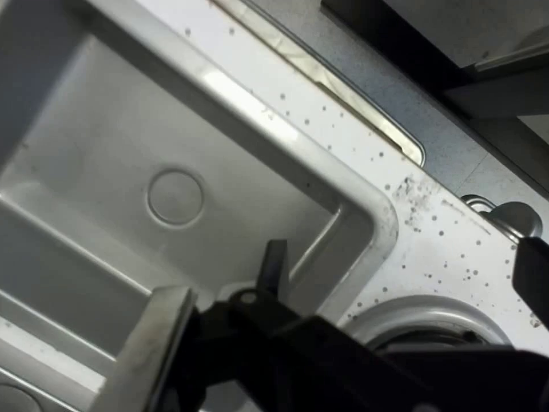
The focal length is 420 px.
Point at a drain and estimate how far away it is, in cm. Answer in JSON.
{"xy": [174, 192], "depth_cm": 30.9}
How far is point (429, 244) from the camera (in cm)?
24.9
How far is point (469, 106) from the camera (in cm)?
73.0
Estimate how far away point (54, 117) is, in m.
0.296
